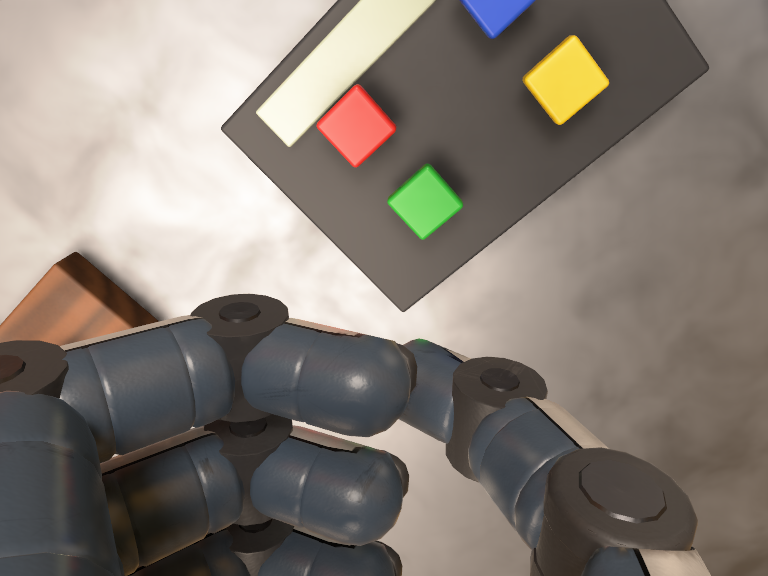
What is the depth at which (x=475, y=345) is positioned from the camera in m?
0.33

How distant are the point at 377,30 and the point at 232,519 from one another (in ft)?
0.68

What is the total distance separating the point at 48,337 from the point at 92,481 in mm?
297

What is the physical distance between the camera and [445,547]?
39.4 centimetres

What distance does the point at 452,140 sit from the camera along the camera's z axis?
0.26 meters

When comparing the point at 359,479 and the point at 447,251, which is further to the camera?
the point at 447,251

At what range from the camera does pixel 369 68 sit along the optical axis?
0.24 metres

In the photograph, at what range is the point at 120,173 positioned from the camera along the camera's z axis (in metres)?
0.29

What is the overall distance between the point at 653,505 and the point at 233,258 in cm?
26.6

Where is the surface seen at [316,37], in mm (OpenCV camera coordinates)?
(-30, -109, 241)

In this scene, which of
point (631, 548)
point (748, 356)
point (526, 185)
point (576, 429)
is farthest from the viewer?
point (748, 356)

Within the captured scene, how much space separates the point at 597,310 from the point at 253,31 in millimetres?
234

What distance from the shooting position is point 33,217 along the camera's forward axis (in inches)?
12.10

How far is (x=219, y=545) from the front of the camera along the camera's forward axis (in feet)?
0.34

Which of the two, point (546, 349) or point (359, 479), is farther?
point (546, 349)

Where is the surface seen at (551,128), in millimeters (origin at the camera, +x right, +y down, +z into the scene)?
(76, -73, 251)

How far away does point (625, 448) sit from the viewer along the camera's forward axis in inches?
13.82

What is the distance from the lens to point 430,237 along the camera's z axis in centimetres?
27.5

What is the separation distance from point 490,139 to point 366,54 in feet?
0.22

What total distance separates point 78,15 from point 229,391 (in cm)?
26.2

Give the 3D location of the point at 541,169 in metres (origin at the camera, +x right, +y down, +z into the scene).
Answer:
(0.074, -0.056, 0.259)

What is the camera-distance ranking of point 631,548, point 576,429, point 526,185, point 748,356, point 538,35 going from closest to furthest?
point 631,548
point 576,429
point 538,35
point 526,185
point 748,356

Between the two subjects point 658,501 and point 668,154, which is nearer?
point 658,501
